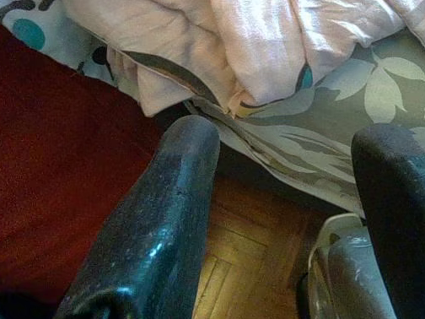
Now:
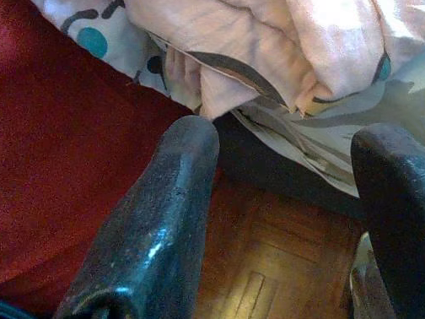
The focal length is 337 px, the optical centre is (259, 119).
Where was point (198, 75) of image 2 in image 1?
[135, 73]
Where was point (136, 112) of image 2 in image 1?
[89, 98]
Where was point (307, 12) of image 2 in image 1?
[231, 22]
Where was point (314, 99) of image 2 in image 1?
[241, 103]
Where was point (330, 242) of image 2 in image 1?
[282, 227]
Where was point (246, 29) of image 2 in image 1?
[180, 32]
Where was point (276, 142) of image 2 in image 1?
[225, 134]
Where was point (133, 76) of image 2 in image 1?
[76, 67]
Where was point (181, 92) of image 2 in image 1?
[127, 84]
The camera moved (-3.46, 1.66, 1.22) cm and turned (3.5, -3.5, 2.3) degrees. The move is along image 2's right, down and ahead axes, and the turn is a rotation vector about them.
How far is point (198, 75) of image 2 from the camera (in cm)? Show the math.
In image 1: (135, 73)
Lens distortion: small
With the camera's turn undone = (135, 73) rotated by (-3.5, 3.5, -2.3) degrees = (157, 99)
Parallax in x = 157 - 198 = -41 px
Pixels from centre = 157 - 259 = -102 px
Depth = (focal length * move right - pixels from centre * move ahead) / parallax = (337 * (-3.46) - (-102) * 1.22) / (-41) = (-1166.02 - (-124.44)) / (-41) = -1041.58 / (-41) = 25.4 cm
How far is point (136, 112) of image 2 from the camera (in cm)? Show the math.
In image 1: (89, 98)
Lens distortion: small
With the camera's turn undone = (89, 98) rotated by (-3.5, 3.5, -2.3) degrees = (114, 125)
Parallax in x = 114 - 136 = -22 px
Pixels from centre = 114 - 259 = -145 px
Depth = (focal length * move right - pixels from centre * move ahead) / parallax = (337 * (-3.46) - (-145) * 1.22) / (-22) = (-1166.02 - (-176.9)) / (-22) = -989.12 / (-22) = 45.0 cm
